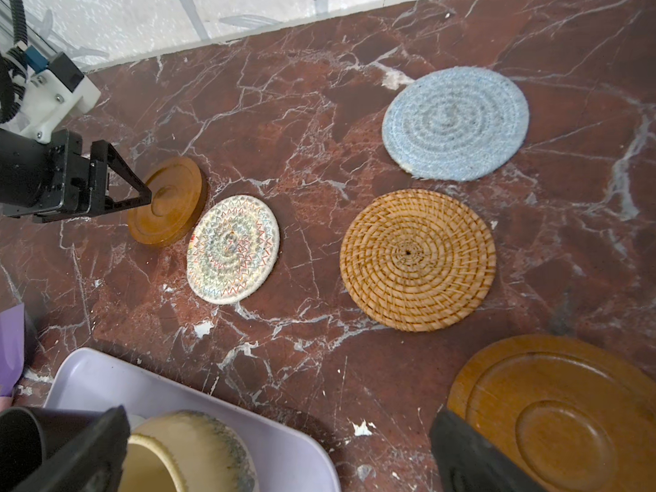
Is the point at (569, 230) nearer than 54 centimeters to the camera or not?
1) No 2) Yes
Answer: 2
What's the distance from my viewpoint to the point at (448, 335)?
1) 43 centimeters 2) 23 centimeters 3) 82 centimeters
Answer: 2
Work out how far the point at (585, 135) is from the camera's viewpoint.
1) 18 centimeters 2) 36 centimeters 3) 26 centimeters 4) 13 centimeters
Answer: 3
Determine whether the point at (631, 204) is located at a distance greater than 40 centimeters from the camera.
1) No 2) Yes
Answer: 1
Who is nearer to the camera, the point at (67, 451) or the point at (39, 81)?
1) the point at (39, 81) 2) the point at (67, 451)
Answer: 2
So how far away from us is the point at (297, 352) in this picture?
1) 12 centimeters 2) 25 centimeters 3) 6 centimeters 4) 51 centimeters
Answer: 2
